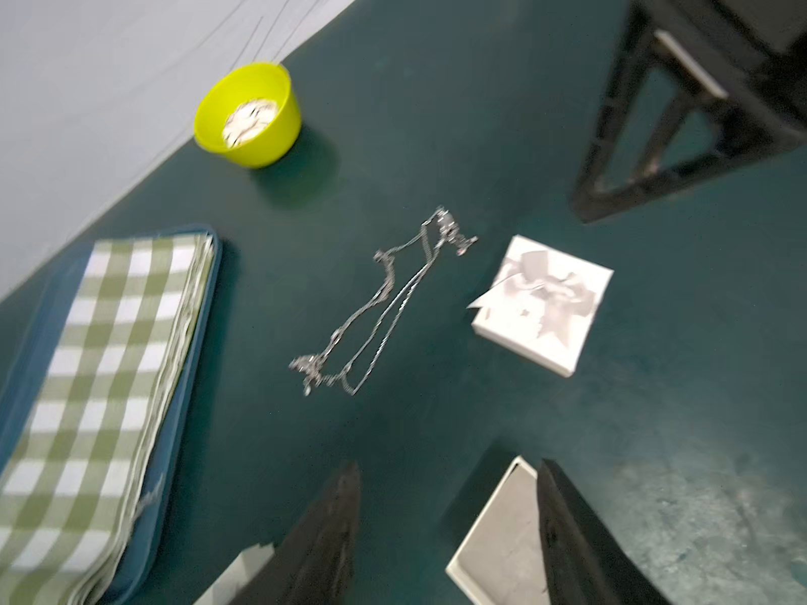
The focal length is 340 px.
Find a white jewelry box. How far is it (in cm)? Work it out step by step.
Location: (540, 301)
Edge pixels: (516, 352), (556, 250)
Span in the image = sqrt((556 - 516)^2 + (352 - 250)^2) = 110 px
Real span ≈ 7.7 cm
Distance from the camera = focal length * real span / span in the image = 340 * 7.7 / 110 = 23.8 cm
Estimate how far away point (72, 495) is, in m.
0.29
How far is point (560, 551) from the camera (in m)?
0.08
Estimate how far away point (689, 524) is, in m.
0.20
